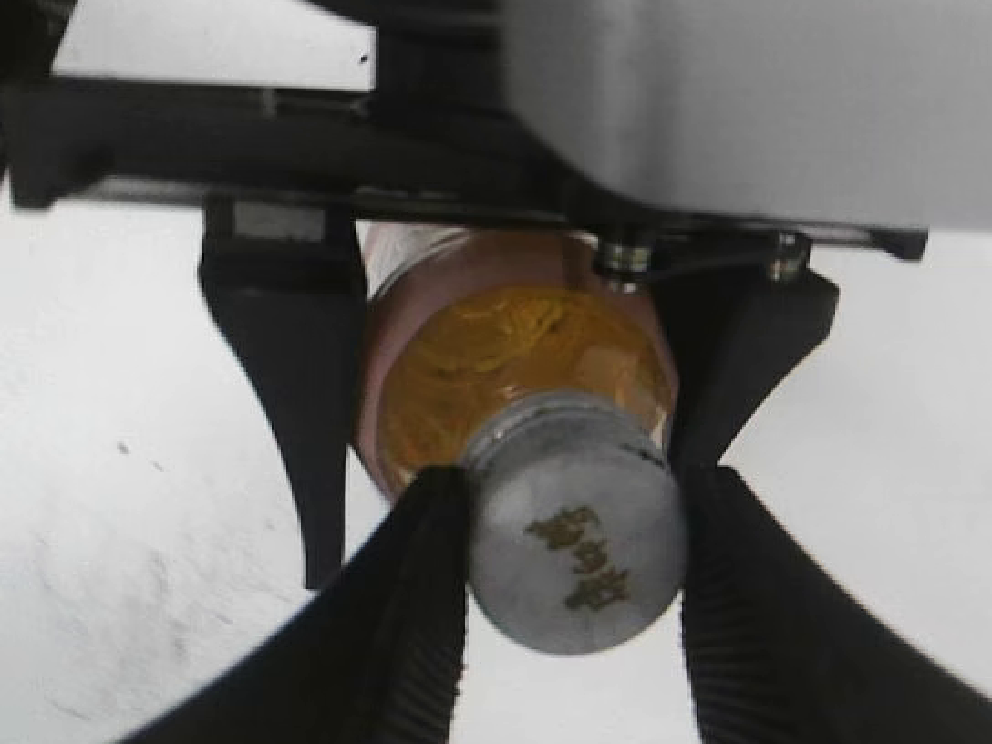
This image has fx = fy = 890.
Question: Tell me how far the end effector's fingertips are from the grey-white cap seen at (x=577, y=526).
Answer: 13 millimeters

